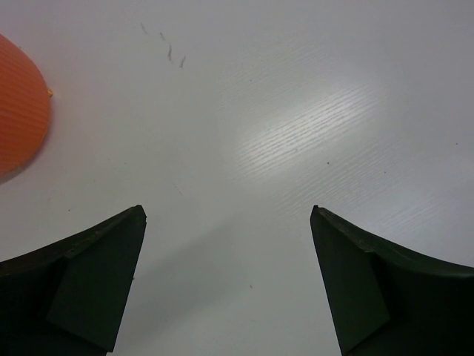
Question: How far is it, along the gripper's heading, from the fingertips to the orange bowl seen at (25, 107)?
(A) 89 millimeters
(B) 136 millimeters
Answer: (B)

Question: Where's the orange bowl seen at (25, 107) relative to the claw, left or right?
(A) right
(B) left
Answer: (B)

